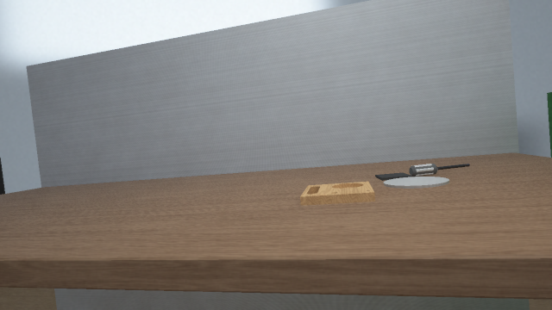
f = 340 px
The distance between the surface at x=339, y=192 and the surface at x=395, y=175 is 8.7 inches.
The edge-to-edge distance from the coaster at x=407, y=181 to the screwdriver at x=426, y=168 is 0.7 inches.
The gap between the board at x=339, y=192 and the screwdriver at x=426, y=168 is 5.0 inches.
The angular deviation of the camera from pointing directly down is 88 deg.
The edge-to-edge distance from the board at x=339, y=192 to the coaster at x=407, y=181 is 1.2 inches.
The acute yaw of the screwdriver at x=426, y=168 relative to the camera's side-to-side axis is 7 deg.
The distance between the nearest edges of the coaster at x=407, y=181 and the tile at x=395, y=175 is 0.4 inches.
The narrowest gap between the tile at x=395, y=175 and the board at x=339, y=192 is 3.5 inches.
